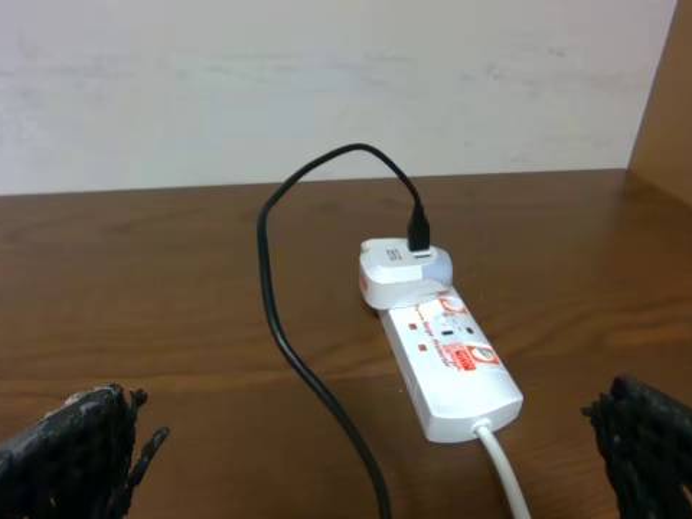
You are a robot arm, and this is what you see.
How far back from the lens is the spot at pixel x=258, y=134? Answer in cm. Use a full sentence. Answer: The spot at pixel x=258, y=134 has a depth from the camera of 58.6 centimeters.
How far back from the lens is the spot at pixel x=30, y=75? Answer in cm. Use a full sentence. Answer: The spot at pixel x=30, y=75 has a depth from the camera of 51.0 centimeters.
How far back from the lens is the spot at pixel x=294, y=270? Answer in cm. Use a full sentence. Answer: The spot at pixel x=294, y=270 has a depth from the camera of 44.7 centimeters.
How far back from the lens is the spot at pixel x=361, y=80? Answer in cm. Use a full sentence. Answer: The spot at pixel x=361, y=80 has a depth from the camera of 57.3 centimeters.
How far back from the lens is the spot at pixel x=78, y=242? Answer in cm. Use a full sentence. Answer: The spot at pixel x=78, y=242 has a depth from the camera of 48.4 centimeters.
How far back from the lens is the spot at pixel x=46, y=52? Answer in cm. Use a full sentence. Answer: The spot at pixel x=46, y=52 has a depth from the camera of 50.2 centimeters.
